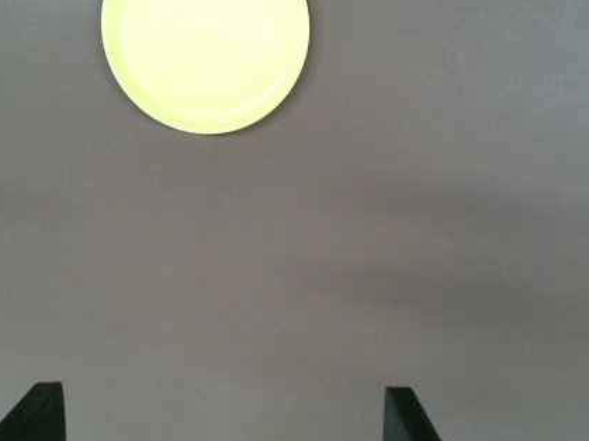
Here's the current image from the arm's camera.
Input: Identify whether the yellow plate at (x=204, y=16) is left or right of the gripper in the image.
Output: left
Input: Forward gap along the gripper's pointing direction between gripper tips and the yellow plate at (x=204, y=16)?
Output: approximately 351 millimetres
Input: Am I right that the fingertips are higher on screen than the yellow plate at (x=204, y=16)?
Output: no
